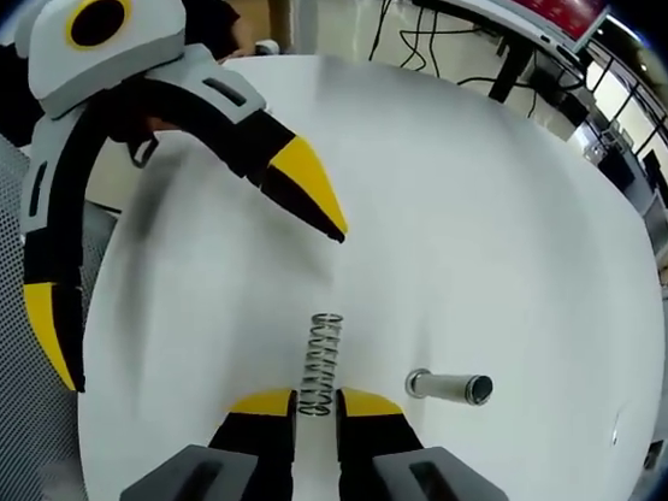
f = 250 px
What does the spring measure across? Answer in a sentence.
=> The spring has a width of 1.6cm.
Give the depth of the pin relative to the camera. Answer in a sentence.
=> The distance from the camera to the pin comes out to 8.4cm.
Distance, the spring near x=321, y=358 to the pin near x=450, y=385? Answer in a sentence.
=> Measured point to point, the spring and the pin are 6.4cm apart.
